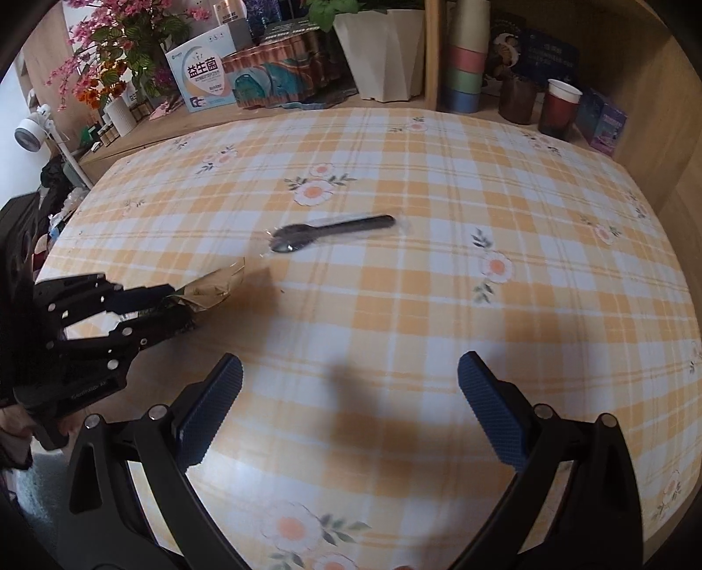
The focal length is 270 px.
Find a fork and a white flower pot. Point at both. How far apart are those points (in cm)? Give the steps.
Fork: at (334, 230), depth ≈ 21.9 cm
White flower pot: at (386, 53), depth ≈ 32.7 cm
Difference across the image ≈ 34.4 cm
Depth difference = 32.7 − 21.9 = 10.8 cm
Total distance = √(difference across the image² + depth difference²) = √(34.4² + 10.8²) = 36.1 cm
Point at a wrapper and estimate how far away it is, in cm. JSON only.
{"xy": [215, 285], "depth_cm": 17.3}
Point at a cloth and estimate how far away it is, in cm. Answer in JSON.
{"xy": [439, 307], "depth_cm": 17.7}
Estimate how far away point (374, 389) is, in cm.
15.3
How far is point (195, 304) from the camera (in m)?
0.162
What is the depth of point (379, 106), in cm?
41.9
